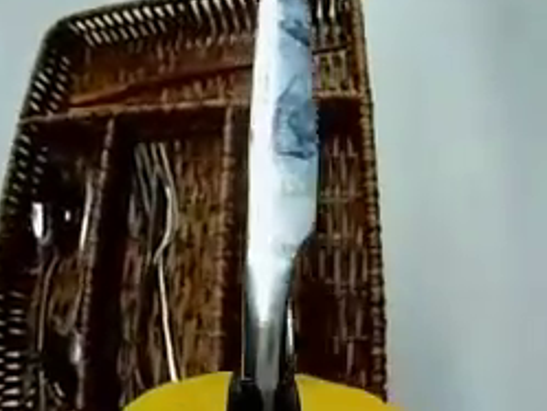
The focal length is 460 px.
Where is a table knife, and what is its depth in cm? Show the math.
Location: (280, 141)
Edges: (250, 184), (318, 185)
Size in pixels = √((318 − 250)² + (185 − 184)²) = 68 px
True size ≈ 1.9 cm
Distance = focal length × true size / size in pixels = 460 × 1.9 / 68 = 12.9 cm
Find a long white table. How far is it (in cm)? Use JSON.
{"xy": [473, 130], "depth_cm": 29.9}
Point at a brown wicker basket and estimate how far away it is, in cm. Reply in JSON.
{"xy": [190, 5], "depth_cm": 33.9}
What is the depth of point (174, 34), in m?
0.37
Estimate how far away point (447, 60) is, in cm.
32.4
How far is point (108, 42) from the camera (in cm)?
38.1
